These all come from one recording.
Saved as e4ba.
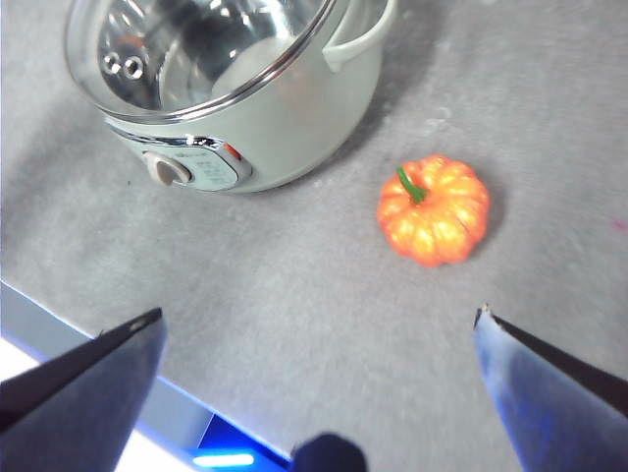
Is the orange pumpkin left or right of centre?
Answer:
Right.
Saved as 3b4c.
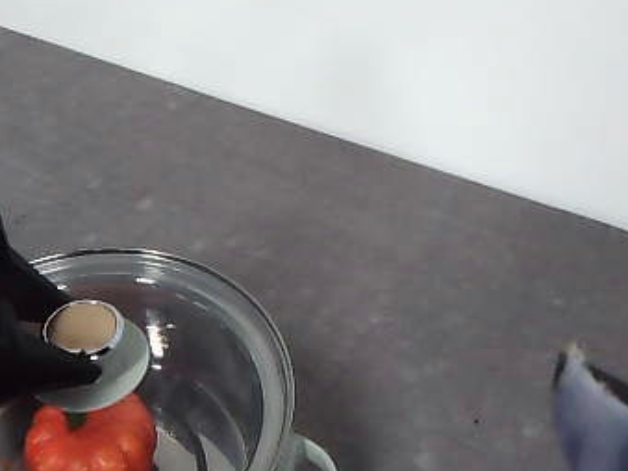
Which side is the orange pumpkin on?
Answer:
Left.
